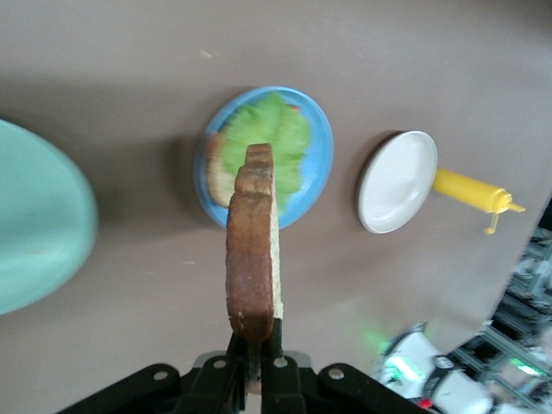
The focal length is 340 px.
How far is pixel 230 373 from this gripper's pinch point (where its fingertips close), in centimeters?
5.3

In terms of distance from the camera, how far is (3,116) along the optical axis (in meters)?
0.297

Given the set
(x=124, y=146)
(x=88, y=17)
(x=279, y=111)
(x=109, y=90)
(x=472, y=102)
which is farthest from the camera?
(x=472, y=102)

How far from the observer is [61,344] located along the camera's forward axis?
0.408 m

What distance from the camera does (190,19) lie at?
13.62 inches

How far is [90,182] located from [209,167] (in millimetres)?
130

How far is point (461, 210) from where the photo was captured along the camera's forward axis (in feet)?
2.660

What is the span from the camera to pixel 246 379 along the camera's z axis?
13.6 cm

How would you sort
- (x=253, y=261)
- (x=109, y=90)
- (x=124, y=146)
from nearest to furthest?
(x=253, y=261)
(x=109, y=90)
(x=124, y=146)

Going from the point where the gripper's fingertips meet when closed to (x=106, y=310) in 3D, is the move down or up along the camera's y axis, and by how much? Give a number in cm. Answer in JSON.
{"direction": "down", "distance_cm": 6.5}

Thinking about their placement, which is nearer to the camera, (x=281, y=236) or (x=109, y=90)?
(x=109, y=90)

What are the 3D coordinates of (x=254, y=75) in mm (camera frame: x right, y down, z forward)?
(-29, -165, 407)

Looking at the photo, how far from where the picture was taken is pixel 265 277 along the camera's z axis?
0.129m

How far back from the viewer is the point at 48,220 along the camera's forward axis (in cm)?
33.8

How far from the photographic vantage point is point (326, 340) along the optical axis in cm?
72.3

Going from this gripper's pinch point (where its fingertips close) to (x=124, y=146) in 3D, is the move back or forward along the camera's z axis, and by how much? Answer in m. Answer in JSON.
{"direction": "forward", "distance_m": 0.194}

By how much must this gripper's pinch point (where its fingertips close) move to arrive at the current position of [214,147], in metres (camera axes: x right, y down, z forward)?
(-0.067, -0.137, 0.236)

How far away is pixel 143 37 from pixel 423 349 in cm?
95.2

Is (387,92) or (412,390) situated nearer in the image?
(387,92)

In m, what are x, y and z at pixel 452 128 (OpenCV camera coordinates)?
(0.345, -0.162, 0.659)

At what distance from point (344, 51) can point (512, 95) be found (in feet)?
1.649

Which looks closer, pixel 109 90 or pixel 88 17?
pixel 88 17

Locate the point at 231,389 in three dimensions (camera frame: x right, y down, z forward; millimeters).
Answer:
(-15, 57, 106)

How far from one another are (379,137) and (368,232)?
7.32 inches

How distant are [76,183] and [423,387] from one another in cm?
92.2

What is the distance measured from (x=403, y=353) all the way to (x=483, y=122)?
2.023 feet

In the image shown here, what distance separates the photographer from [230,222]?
139 mm
